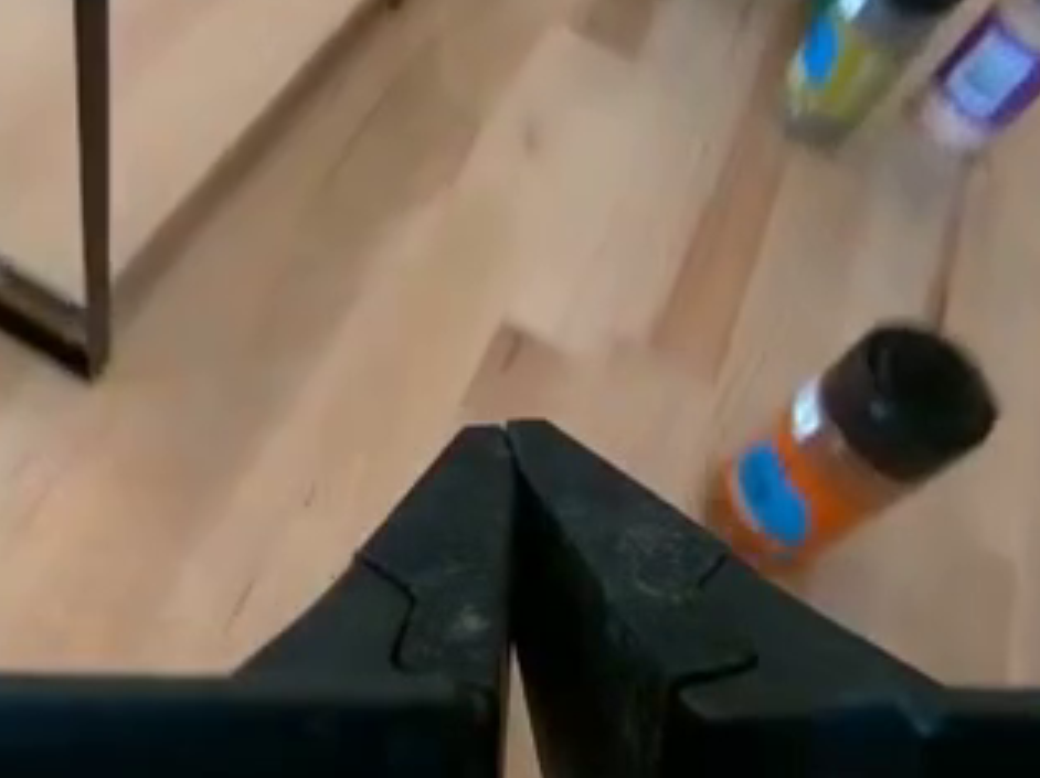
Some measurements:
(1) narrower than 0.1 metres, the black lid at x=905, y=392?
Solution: Yes
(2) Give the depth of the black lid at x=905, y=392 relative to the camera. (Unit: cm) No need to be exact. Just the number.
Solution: 31
